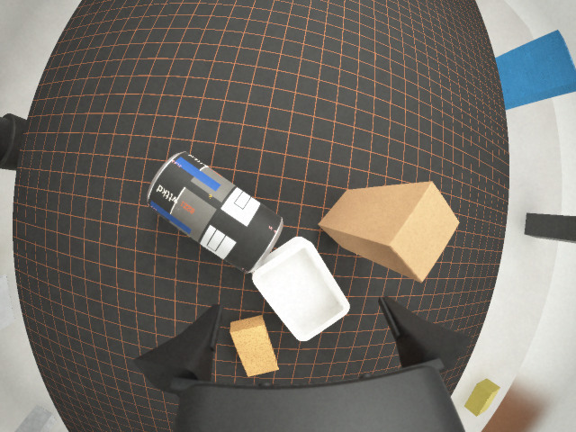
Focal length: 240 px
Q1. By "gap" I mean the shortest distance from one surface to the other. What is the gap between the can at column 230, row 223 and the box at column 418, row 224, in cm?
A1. roughly 5 cm

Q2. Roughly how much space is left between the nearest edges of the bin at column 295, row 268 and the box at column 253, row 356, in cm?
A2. roughly 2 cm

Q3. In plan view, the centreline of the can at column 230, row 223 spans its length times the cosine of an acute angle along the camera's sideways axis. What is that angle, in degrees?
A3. roughly 34°

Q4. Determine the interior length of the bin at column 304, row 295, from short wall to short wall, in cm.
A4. roughly 9 cm

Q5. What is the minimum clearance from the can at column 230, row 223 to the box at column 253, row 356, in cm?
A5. roughly 7 cm

